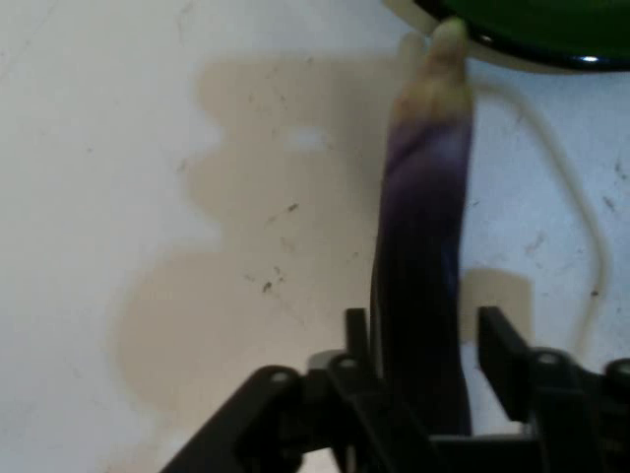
Q: Let me check the distance from the spot at pixel (540, 31) to the green plate at (533, 29). I need it in meters.
A: 0.003 m
Q: How far into the scene is the green plate at (533, 29), counting from the camera, in meters?
A: 0.221 m
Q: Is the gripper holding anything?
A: The gripper's open fingers are on either side of the eggplant, but it isn't clear that they are gripping it.
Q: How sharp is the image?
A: The image is somewhat blurry and low in detail, especially around the gripper and the stem end of the eggplant.
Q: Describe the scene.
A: A long, dark purple eggplant with a pale greenish stem end lies on a whitish, marked surface. Part of a shiny green, dark-rimmed object is visible at the top right, and black gripper fingers reach in from the bottom. Soft brownish shadows or stains spread across the surface.
Q: Which would the camera see as farther away: the spot at pixel (540, 31) or the spot at pixel (191, 68)?
A: the spot at pixel (191, 68)
